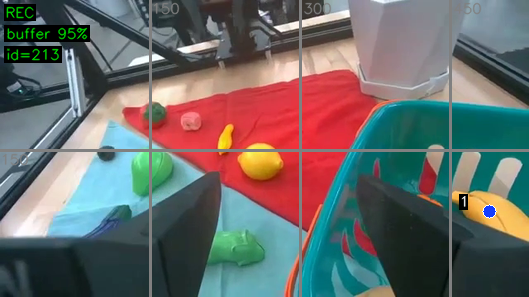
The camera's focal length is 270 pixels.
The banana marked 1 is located 19.3cm from the end effector's fingertips.
